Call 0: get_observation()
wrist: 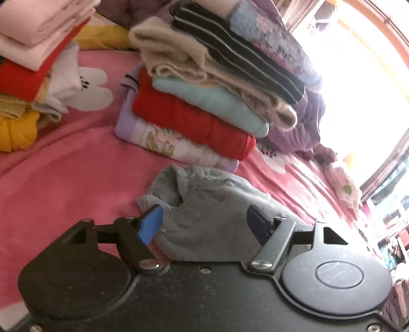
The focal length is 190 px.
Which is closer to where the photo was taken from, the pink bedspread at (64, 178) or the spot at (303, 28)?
the pink bedspread at (64, 178)

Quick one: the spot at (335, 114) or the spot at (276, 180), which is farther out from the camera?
the spot at (335, 114)

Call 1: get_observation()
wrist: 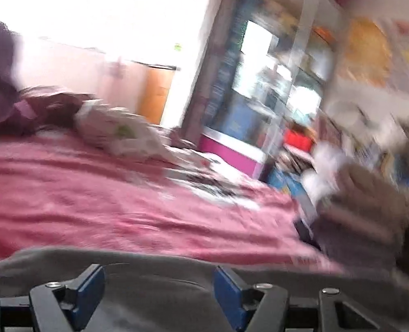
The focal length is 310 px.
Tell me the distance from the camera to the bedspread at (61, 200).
364 mm

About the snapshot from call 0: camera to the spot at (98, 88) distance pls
280 mm

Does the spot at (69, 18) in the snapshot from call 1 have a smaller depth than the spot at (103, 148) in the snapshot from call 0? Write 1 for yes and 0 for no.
0

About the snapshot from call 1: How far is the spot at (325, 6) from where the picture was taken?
1770 mm

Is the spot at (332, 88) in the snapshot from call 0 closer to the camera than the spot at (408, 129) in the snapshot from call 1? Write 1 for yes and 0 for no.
0

